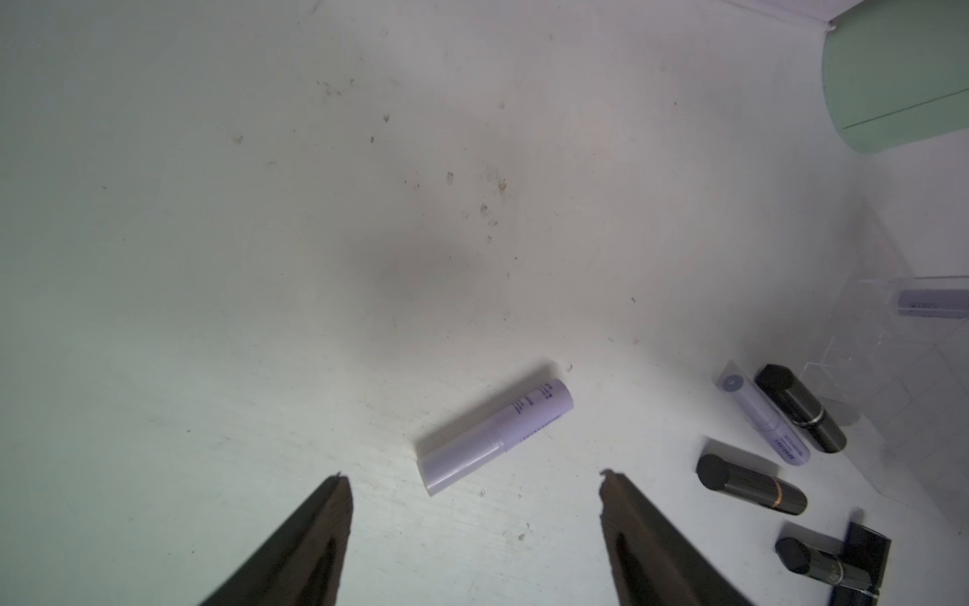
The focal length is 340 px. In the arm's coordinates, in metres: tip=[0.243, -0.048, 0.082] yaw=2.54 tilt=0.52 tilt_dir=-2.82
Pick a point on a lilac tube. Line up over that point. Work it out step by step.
Lilac tube: pixel (530, 413)
Spot straight below the gripper: (428, 399)
Gap right in the image ≈ 0.046 m
Gap up in the image ≈ -0.006 m
Image right, in the arm's axes = (cos(yaw), sin(yaw)) = (cos(2.54), sin(2.54)) = (-0.824, 0.566)
Image up, in the arm's axes = (-sin(yaw), cos(yaw)) = (-0.566, -0.824)
Move = gap right × image right + gap up × image up = 0.046 × (-0.824, 0.566) + (-0.006) × (-0.566, -0.824) = (-0.035, 0.031) m
Goal = tip + move = (0.243, -0.048) + (-0.035, 0.031) = (0.208, -0.017) m
Length of the move = √((-0.035)² + 0.031²) = 0.047 m
Lined up before the move (within 0.02 m)? 0.047 ≥ 0.02, so no
